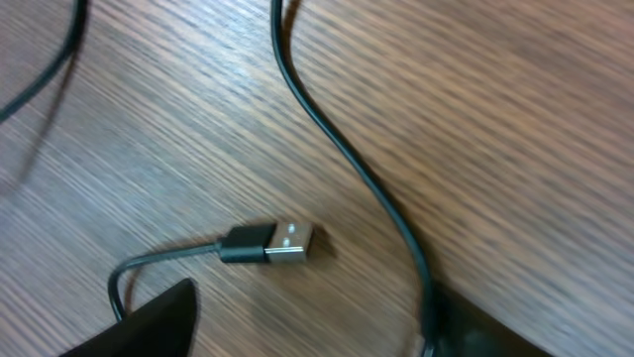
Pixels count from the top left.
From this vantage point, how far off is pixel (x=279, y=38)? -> 3.9 inches
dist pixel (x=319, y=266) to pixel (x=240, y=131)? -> 2.1 inches
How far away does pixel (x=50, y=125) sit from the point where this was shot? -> 5.1 inches
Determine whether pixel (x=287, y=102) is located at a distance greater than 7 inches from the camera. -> no
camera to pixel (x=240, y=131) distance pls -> 4.3 inches
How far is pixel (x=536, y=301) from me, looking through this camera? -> 3.5 inches
